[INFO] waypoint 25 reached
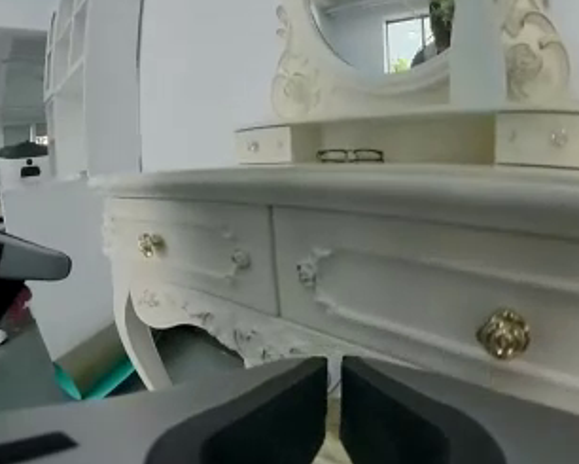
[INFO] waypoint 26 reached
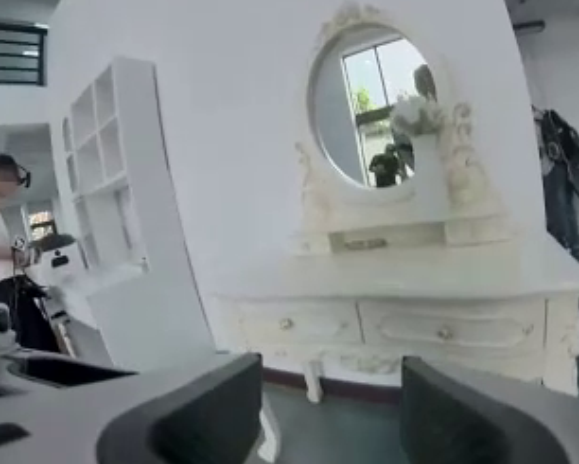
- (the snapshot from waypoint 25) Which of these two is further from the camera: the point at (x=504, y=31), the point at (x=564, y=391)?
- Farther: the point at (x=504, y=31)
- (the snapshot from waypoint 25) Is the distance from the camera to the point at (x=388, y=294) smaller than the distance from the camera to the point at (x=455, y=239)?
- no
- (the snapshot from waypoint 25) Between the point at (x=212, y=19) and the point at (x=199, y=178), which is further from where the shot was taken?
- The point at (x=212, y=19) lies farther out.
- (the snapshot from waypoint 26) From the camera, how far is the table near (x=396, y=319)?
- It's 59.0 cm away.
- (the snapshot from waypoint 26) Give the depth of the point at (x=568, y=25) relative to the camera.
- Approximately 162.2 cm.
